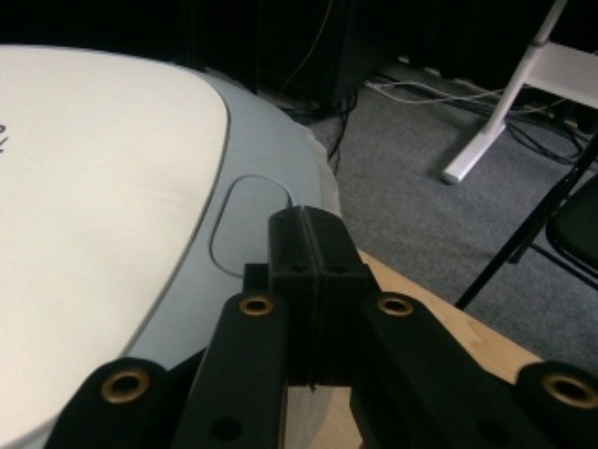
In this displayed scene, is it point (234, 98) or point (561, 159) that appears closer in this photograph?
point (234, 98)

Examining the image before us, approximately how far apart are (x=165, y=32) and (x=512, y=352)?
1.43 metres

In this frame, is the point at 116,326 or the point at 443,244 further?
the point at 443,244

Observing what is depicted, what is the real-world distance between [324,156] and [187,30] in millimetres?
1366

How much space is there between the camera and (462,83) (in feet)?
6.42

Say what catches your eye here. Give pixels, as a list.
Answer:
- white lid (34, 244)

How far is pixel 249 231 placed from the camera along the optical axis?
12.2cm

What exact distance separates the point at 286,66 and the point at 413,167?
1.964 feet

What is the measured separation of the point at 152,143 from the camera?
0.14 m

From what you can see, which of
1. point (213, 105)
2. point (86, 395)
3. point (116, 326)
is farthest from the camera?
point (213, 105)

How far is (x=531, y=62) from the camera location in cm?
145.4

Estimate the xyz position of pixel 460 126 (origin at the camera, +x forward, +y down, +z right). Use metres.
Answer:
(1.751, -0.408, 0.665)

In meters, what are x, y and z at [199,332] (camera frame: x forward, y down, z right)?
(0.098, 0.026, -0.025)

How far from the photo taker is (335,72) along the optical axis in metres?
1.50

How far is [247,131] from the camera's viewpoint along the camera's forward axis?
154 millimetres

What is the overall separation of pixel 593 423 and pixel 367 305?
0.03 meters

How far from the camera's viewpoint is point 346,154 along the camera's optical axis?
1554mm

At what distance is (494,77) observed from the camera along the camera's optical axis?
186.0 centimetres
